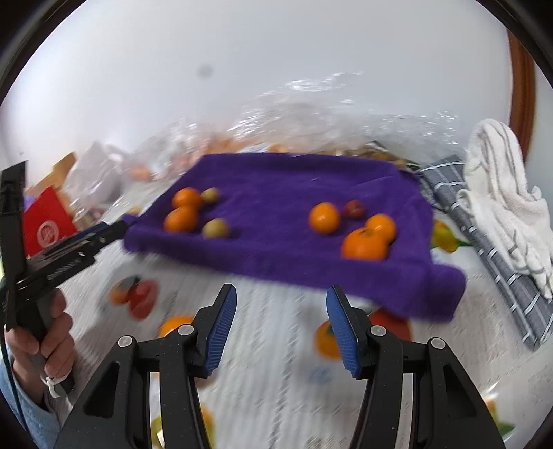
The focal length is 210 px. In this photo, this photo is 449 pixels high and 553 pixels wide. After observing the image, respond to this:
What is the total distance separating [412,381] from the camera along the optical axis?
0.111 m

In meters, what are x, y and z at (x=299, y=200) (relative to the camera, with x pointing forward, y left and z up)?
(0.280, -0.025, 0.046)

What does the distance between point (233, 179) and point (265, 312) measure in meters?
0.235

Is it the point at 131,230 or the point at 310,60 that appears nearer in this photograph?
the point at 131,230

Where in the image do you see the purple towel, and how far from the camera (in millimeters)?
(276,193), 298 millimeters

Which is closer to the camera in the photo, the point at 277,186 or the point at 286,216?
the point at 286,216

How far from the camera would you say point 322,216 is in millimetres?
218

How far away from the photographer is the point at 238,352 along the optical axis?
15.0 centimetres

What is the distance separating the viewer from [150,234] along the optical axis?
21.2 cm

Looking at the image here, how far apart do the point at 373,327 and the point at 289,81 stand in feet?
1.403

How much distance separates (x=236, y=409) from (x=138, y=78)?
2.211 feet

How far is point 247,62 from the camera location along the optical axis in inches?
12.58

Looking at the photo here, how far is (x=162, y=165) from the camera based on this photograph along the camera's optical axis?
0.366 metres

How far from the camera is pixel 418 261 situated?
15.0 cm

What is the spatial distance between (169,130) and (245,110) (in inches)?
6.40

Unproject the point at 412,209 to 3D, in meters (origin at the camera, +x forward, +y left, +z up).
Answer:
(0.201, -0.145, 0.028)

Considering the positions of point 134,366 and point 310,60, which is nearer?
point 134,366

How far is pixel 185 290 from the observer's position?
19.8cm
